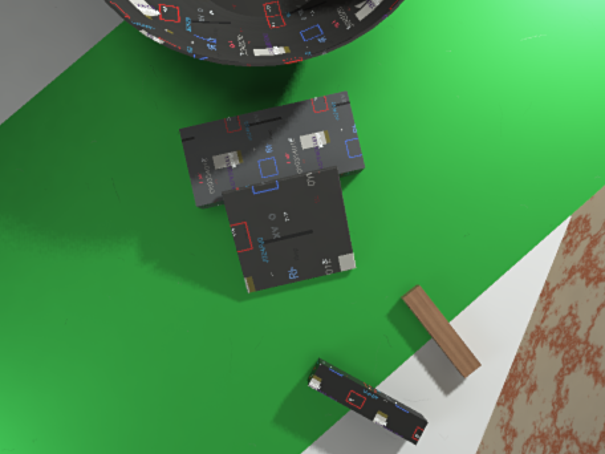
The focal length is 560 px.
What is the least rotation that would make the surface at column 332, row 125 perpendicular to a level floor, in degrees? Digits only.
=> 90
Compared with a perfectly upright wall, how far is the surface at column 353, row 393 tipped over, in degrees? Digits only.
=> 90
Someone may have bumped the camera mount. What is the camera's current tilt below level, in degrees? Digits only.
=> 87
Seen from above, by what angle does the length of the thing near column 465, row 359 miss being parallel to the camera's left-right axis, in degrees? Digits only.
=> 52
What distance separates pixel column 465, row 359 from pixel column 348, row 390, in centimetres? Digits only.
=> 8.4
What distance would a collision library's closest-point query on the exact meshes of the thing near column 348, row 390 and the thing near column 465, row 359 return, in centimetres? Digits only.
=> 3.9
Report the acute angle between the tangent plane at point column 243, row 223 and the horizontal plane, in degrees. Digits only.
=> 24
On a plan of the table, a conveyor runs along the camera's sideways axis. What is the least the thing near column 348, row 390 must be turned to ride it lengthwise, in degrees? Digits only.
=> 29
